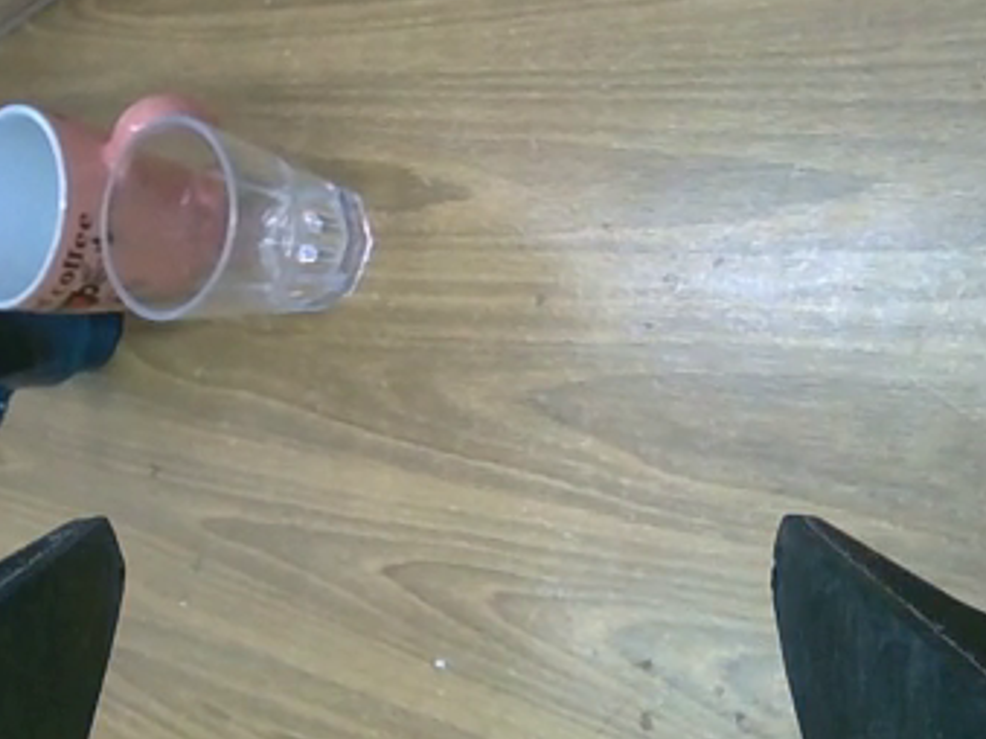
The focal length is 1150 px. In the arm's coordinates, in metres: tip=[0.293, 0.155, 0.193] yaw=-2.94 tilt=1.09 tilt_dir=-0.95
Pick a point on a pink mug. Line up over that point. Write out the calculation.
Pink mug: pixel (36, 170)
Going straight down, the gripper lands at: (896, 512)
Gap right in the image ≈ -0.270 m
Gap up in the image ≈ 0.121 m
Image right, in the arm's axes = (cos(yaw), sin(yaw)) = (cos(-2.94), sin(-2.94)) = (-0.980, -0.200)
Image up, in the arm's axes = (-sin(yaw), cos(yaw)) = (0.200, -0.980)
Move = gap right × image right + gap up × image up = -0.270 × (-0.980, -0.200) + 0.121 × (0.200, -0.980) = (0.289, -0.065) m
New position = tip + move = (0.293, 0.155) + (0.289, -0.065) = (0.582, 0.090) m
Distance to move = √(0.289² + (-0.065)²) = 0.296 m
Lined up before moving (within 0.02 m)? 0.296 ≥ 0.02, so no
